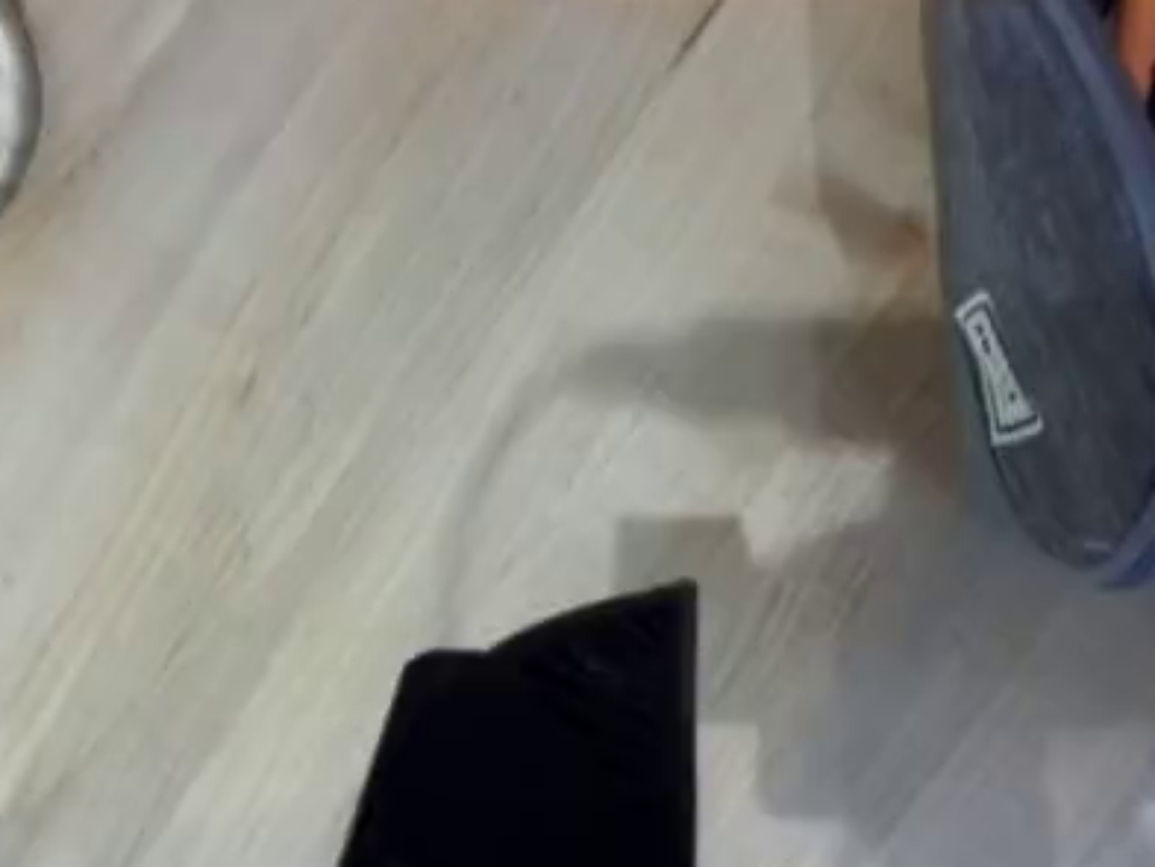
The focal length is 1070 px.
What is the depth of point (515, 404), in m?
0.323
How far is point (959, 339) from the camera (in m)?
0.289
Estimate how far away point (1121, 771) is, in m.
0.307
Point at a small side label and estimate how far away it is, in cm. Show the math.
Location: (997, 371)
Opposite edges: (966, 297), (1019, 441)
Span in the image = √((1019 − 966)² + (441 − 297)²) = 153 px
Real span ≈ 3.9 cm
Depth = focal length × real span / span in the image = 1070 × 3.9 / 153 = 27.3 cm
